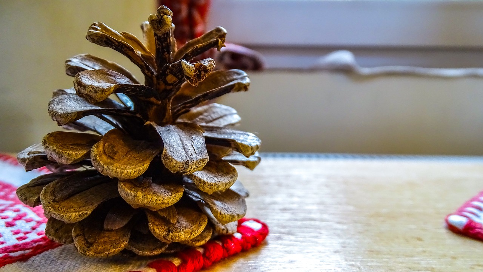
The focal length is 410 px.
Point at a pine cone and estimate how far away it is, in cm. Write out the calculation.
Position in the image: (142, 147)
Edges: (84, 253), (217, 27)
Apparent span = √((217 - 84)² + (253 - 27)²) = 262 px
Real span ≈ 8.0 cm
Distance = focal length · real span / apparent span = 410 · 8.0 / 262 = 12.5 cm
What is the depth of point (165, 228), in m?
0.118
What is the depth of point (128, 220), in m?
0.122
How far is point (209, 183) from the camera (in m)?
0.118
